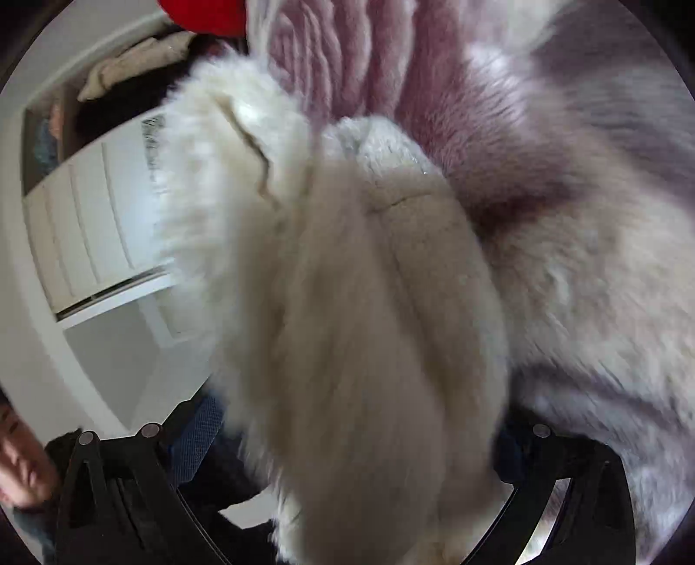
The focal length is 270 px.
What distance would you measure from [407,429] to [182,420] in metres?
0.070

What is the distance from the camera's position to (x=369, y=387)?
2.37 inches

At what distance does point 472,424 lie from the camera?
0.200 feet

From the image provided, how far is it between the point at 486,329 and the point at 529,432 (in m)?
0.040

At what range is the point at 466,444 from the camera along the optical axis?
61 millimetres

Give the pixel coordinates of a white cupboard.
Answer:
(87, 217)

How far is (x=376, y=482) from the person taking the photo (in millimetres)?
55

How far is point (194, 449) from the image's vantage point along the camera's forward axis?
6.4cm

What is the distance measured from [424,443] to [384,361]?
0.025m

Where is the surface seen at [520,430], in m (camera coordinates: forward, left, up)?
(0.063, -0.055, -0.044)

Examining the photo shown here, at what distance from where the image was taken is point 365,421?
0.059m

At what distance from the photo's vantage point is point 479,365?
6.2 cm

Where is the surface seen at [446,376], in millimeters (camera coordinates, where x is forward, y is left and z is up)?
(64, -26, -22)

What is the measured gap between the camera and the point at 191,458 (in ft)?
0.202

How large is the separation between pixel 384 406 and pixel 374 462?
0.051ft
